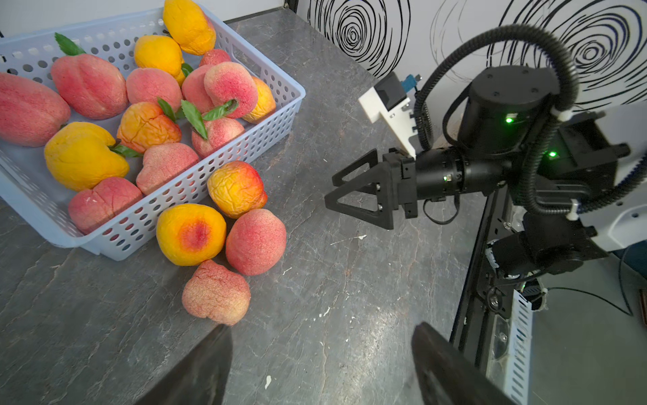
From the viewpoint of this photo, the point at (345, 256) is 35.1 centimeters away.
The point at (555, 224) sits 32.4 centimeters from the camera.
Of the point at (324, 270) and the point at (379, 172), the shallower in depth is the point at (379, 172).
The range from the camera to the point at (431, 317) is 34.9 centimeters.
